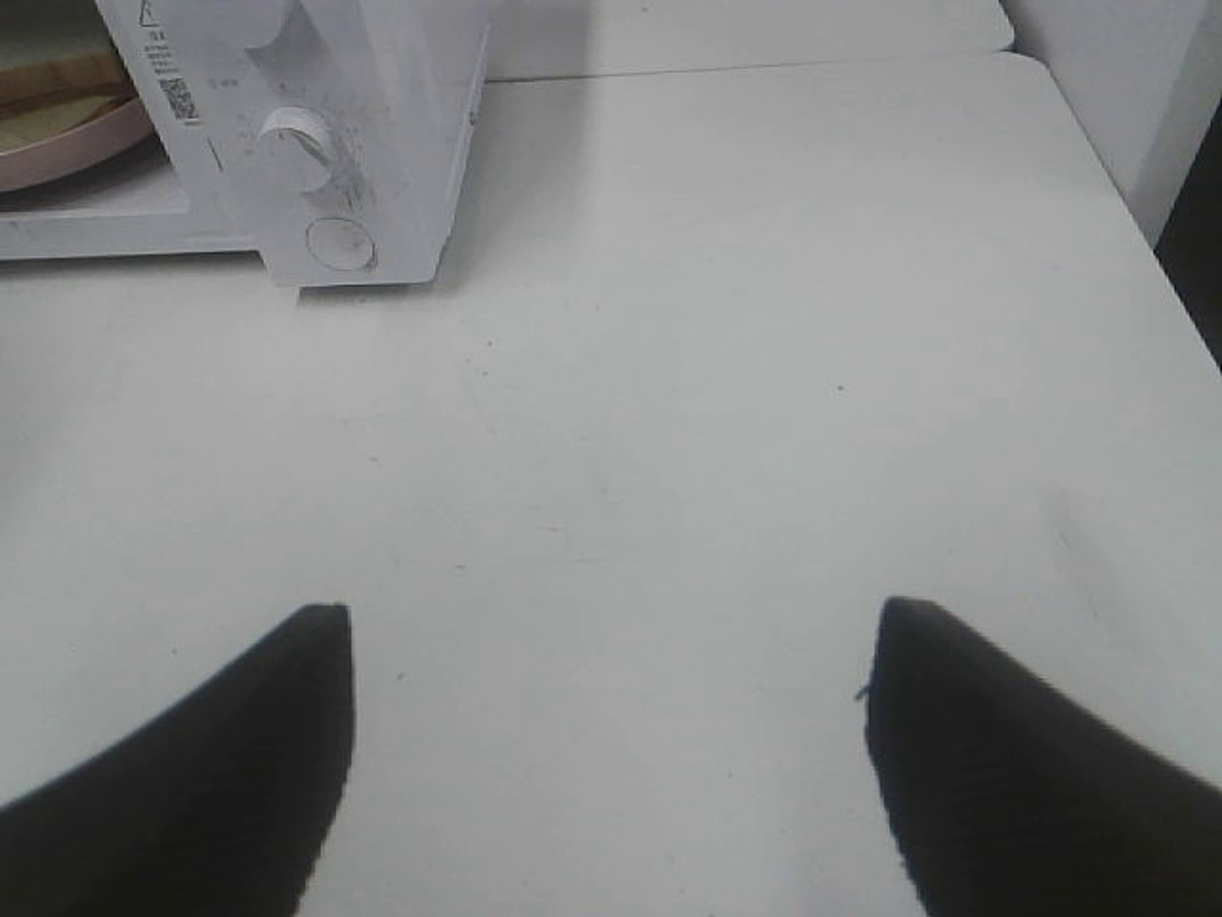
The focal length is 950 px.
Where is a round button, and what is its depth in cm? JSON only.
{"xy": [337, 243], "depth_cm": 51.6}
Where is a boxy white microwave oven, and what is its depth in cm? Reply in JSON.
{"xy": [308, 125], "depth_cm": 45.0}
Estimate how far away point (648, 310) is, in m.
0.53
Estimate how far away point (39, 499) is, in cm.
47.2
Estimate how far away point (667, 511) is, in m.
0.44
